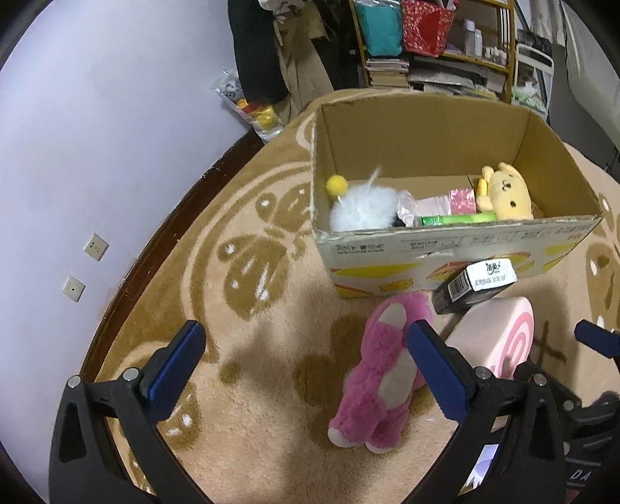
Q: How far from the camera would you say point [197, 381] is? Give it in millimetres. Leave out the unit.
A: 198
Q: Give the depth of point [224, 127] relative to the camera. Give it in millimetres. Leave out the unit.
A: 1030
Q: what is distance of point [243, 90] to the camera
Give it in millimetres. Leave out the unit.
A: 838
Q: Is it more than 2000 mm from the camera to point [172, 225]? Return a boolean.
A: false
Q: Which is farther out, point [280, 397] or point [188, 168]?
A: point [188, 168]
